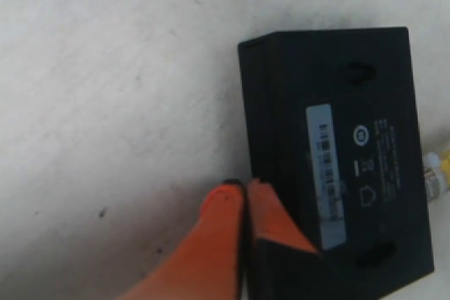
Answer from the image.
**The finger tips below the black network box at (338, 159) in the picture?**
Yes.

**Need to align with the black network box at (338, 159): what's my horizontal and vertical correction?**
Jog 2.6cm to the right and 1.3cm up.

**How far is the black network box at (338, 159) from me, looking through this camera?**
The depth is 12.1cm.

